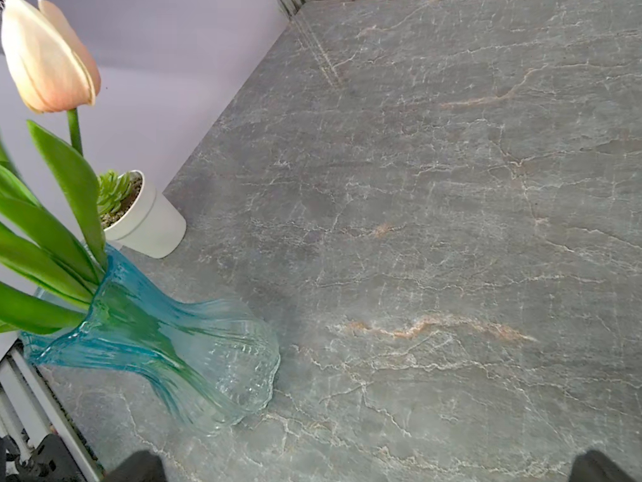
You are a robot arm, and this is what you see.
measured depth of point (594, 123): 15.1 inches
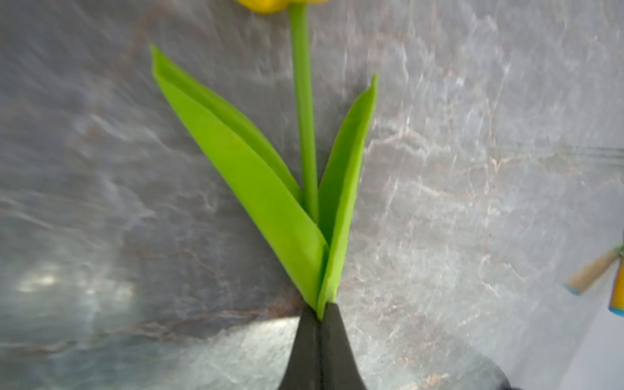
measured depth of point (141, 318): 2.8 inches
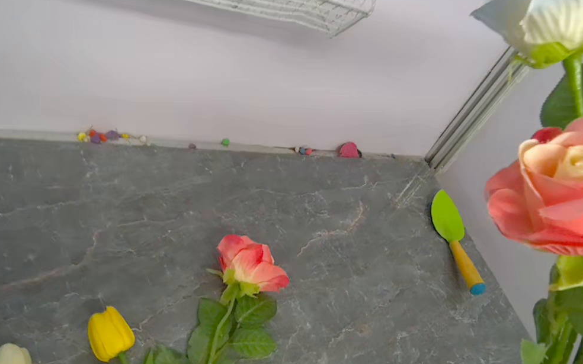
measured depth of the yellow tulip located at (110, 332): 14.5 inches
